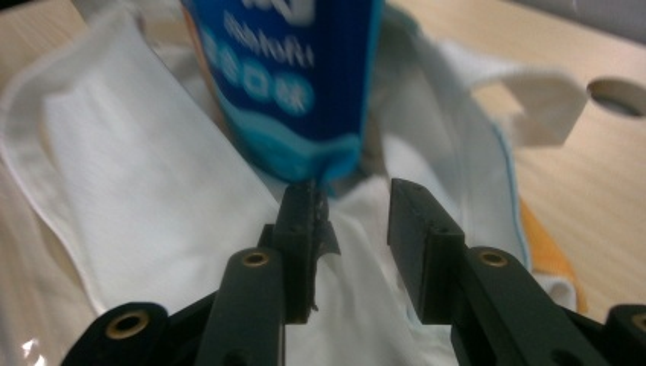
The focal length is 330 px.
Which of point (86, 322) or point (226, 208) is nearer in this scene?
point (226, 208)

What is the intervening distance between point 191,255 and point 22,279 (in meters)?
0.114

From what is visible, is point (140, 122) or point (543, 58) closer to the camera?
point (140, 122)

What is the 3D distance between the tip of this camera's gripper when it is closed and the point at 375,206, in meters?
0.016

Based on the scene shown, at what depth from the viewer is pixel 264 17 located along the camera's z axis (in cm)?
10.8

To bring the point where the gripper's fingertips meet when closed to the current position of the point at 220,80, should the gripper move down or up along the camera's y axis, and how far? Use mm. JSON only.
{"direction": "up", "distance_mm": 50}

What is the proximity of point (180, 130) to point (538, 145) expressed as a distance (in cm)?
21.8

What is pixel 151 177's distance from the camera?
0.166 metres

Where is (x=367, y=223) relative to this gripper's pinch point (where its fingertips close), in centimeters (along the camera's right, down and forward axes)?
(0.8, 0.8, 0.9)

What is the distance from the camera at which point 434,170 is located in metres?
0.151

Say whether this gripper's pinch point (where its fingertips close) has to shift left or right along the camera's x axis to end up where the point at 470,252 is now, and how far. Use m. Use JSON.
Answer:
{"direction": "right", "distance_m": 0.023}

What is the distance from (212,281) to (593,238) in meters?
0.206

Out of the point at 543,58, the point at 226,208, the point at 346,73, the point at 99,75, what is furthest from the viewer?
the point at 543,58

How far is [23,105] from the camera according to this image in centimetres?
19.6

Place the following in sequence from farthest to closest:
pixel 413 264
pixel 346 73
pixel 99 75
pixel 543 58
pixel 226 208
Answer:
pixel 543 58 > pixel 99 75 > pixel 226 208 > pixel 346 73 > pixel 413 264

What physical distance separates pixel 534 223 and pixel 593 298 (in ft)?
0.145

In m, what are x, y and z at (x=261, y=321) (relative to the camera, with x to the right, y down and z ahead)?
(-0.010, 0.022, 0.053)

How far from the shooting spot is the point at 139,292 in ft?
0.507

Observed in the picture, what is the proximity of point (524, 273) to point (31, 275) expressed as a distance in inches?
9.35

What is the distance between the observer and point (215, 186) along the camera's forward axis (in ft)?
0.475

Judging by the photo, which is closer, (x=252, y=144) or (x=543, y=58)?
(x=252, y=144)

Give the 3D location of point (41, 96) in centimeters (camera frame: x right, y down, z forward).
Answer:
(-16.8, -5.1, 19.7)

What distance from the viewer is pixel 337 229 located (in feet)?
0.388

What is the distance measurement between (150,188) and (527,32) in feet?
1.153

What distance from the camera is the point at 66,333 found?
164 millimetres

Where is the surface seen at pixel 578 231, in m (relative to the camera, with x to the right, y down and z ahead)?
(0.148, 0.028, 0.190)

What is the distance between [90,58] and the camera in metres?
0.191
